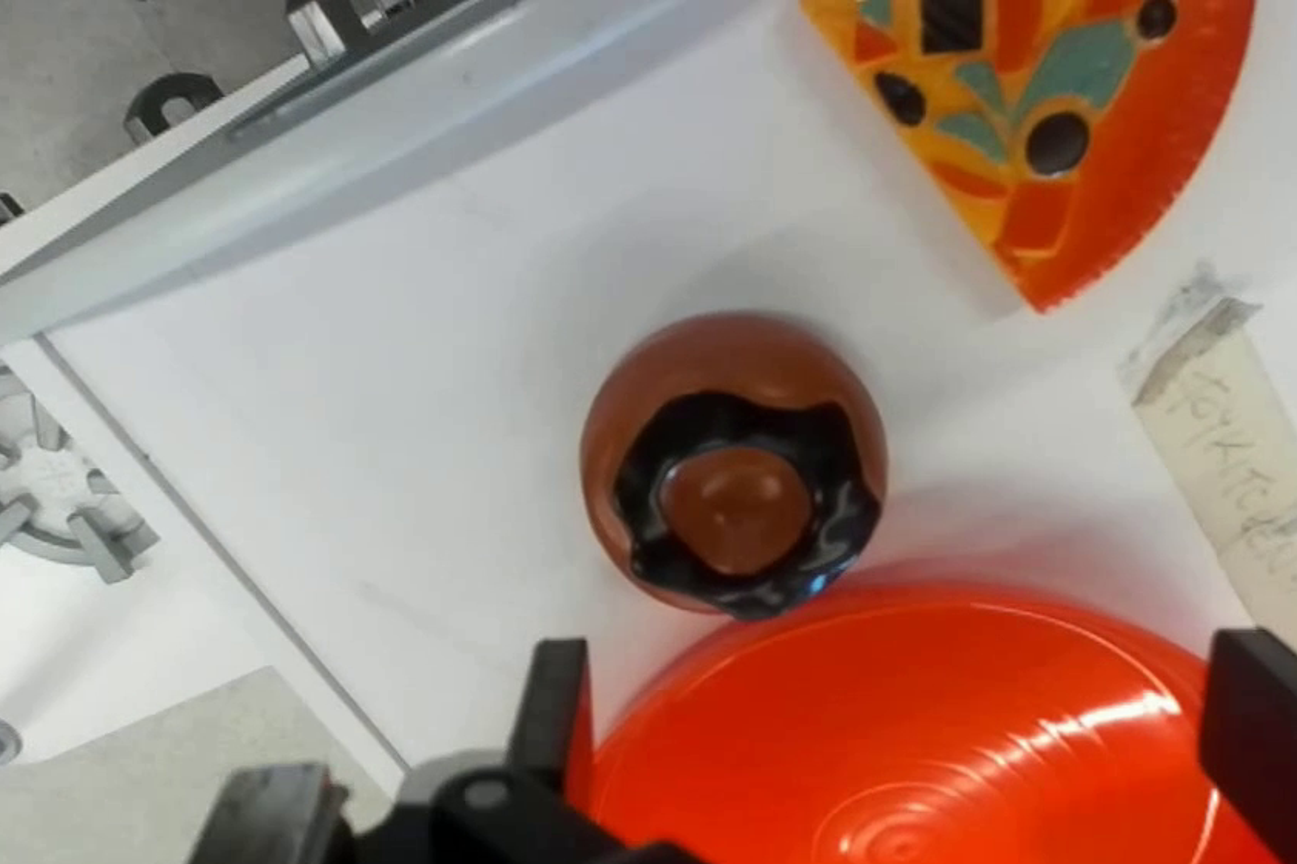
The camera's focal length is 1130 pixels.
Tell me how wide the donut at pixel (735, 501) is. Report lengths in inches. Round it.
2

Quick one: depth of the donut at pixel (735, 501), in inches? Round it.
8

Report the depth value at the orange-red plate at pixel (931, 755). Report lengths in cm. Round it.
28

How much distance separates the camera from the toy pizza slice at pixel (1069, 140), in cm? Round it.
19

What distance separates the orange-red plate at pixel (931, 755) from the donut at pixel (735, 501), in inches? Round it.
4

